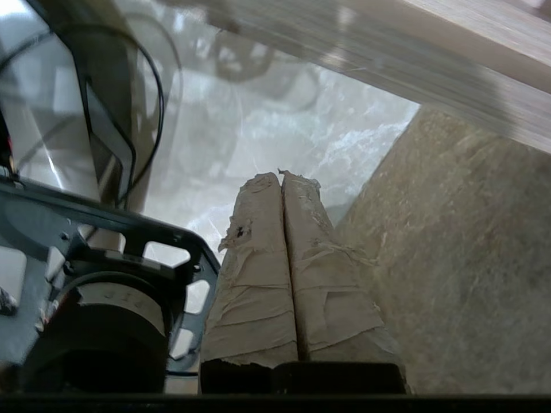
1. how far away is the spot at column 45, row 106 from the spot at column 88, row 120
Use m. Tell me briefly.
Just about 0.055 m.
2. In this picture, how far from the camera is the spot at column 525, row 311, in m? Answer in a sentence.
It's roughly 0.423 m from the lens.
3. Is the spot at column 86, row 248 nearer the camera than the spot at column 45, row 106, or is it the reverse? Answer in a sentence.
The spot at column 86, row 248 sits closer.
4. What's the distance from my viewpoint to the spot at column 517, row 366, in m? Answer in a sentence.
It's roughly 0.417 m from the lens.
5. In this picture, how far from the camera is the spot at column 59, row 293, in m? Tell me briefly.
Close to 0.275 m.
